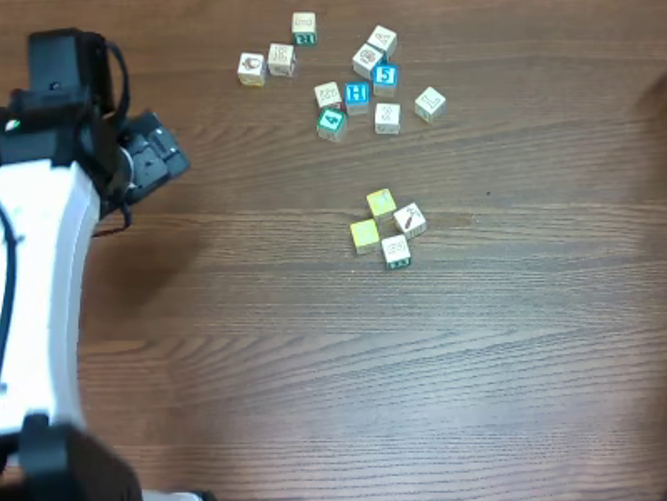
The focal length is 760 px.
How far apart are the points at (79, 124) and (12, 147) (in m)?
0.04
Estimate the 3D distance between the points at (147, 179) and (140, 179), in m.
0.006
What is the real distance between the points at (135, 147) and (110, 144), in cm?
14.5
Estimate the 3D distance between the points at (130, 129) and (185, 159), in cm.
5.7
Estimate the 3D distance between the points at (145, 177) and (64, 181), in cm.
21.1
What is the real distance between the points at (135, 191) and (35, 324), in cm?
27.8
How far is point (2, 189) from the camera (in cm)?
48.9
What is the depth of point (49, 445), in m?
0.40
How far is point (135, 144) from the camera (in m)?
0.70
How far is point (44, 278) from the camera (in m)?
0.46
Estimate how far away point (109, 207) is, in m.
0.69
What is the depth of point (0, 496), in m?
0.44
